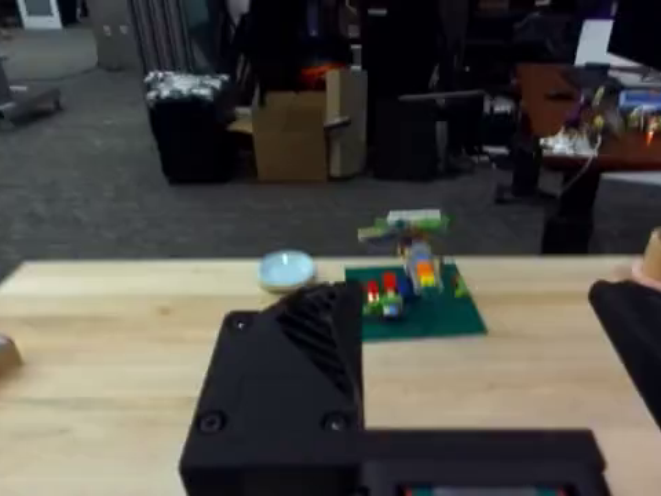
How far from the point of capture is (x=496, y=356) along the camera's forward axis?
21.52 inches

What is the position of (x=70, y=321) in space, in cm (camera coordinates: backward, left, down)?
(-64.0, 31.8, 9.1)

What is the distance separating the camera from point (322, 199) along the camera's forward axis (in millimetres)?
3214

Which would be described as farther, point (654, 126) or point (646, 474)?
point (654, 126)

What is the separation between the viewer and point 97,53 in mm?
7131

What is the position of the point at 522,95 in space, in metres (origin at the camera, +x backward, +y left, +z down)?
(-2.093, -0.819, -0.648)

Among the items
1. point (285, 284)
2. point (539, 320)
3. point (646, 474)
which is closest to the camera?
point (646, 474)

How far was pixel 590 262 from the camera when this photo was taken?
0.709 m

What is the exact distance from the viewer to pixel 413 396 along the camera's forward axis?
0.503m

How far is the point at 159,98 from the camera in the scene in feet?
10.589

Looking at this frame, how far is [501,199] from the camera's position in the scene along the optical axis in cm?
304.0

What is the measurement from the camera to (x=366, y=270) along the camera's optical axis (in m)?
0.699

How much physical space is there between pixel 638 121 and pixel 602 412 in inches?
57.79

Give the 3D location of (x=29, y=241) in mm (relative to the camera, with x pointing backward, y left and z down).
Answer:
(-2896, 1660, -33)

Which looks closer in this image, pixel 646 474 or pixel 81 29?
pixel 646 474

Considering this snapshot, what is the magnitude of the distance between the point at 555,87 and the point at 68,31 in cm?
762.6

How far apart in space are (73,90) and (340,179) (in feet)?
14.751

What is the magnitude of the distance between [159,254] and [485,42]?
2499 millimetres

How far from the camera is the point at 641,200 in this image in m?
2.952

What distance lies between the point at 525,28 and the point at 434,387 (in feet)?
11.244

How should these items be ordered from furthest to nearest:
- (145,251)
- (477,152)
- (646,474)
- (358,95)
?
1. (477,152)
2. (358,95)
3. (145,251)
4. (646,474)

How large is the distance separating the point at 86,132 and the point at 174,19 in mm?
1689

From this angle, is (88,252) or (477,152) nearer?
(88,252)
